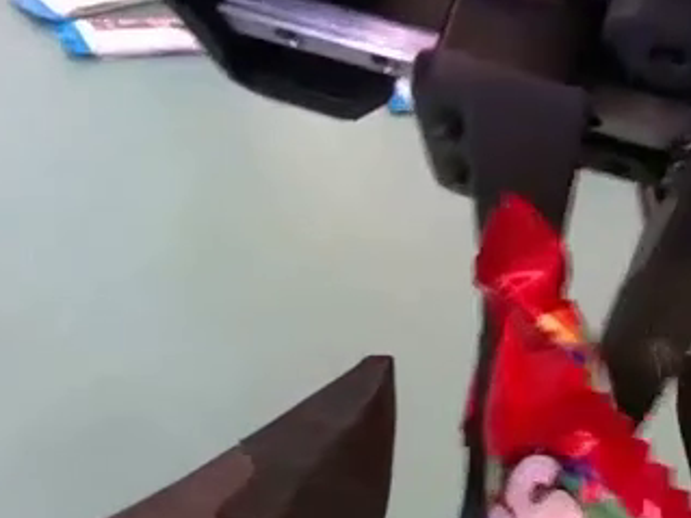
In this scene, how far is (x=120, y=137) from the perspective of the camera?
397 millimetres

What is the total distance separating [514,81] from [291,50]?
0.227 feet

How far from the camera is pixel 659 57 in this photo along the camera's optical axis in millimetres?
105

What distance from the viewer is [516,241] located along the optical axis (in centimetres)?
10.4

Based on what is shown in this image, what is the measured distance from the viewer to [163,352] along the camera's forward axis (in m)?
0.32

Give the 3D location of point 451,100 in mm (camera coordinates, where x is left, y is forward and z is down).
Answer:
(-16, 106, -24)

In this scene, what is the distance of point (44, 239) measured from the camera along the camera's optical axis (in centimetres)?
34.2

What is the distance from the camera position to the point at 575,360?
0.308 feet

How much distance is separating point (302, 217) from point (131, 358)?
0.401 ft

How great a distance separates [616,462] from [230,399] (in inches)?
9.50

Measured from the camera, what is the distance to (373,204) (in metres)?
0.42

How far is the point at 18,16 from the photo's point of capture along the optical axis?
44.1 centimetres

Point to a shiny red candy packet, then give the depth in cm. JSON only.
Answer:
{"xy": [568, 495], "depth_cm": 8.8}

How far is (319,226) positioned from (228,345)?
94 mm

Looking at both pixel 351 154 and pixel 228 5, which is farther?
pixel 351 154

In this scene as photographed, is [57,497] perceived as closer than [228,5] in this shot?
No

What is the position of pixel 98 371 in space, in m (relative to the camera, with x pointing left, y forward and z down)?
(0.098, 0.307, 0.046)

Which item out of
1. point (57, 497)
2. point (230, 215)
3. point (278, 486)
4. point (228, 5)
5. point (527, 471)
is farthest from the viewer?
point (230, 215)
